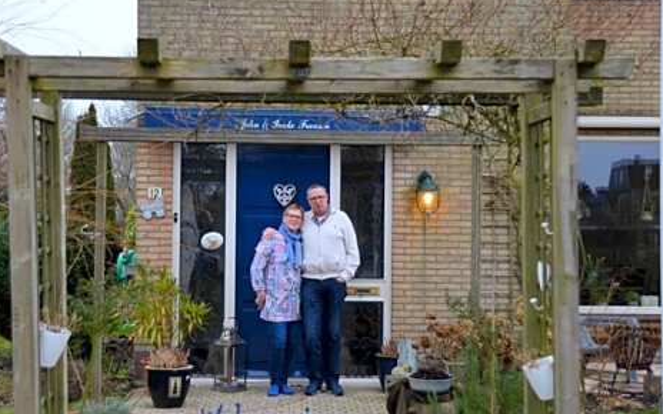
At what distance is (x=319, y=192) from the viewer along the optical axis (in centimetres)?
792

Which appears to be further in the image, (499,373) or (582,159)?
(582,159)

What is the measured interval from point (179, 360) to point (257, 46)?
316 cm

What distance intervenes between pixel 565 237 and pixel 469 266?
518 cm

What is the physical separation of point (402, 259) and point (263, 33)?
266cm

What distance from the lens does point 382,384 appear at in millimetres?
8327

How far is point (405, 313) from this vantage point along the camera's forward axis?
28.6 ft

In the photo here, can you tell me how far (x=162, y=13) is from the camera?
8578 mm

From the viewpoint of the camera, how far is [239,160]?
8663mm

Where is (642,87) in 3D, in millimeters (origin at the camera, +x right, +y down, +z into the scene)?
(3365, -1291, 9457)

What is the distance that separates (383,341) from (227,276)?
1.71 metres

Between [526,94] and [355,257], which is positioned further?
[355,257]

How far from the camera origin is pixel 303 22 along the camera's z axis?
8562 millimetres

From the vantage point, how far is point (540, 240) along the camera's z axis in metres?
4.07

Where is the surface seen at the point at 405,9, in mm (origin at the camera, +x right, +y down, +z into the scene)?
(708, -1905, 8367)

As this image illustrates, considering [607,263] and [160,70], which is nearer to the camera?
[160,70]

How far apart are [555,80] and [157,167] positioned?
5.47 m

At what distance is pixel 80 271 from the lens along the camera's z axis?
909cm

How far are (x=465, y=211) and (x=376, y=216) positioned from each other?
90 cm

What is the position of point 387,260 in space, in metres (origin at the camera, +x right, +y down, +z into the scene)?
(0.57, 0.54, 8.74)

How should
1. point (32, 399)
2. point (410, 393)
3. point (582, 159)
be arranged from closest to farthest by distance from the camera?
point (32, 399) → point (410, 393) → point (582, 159)

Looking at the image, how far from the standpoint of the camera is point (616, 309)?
960cm

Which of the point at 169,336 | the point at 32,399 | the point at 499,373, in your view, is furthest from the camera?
the point at 169,336
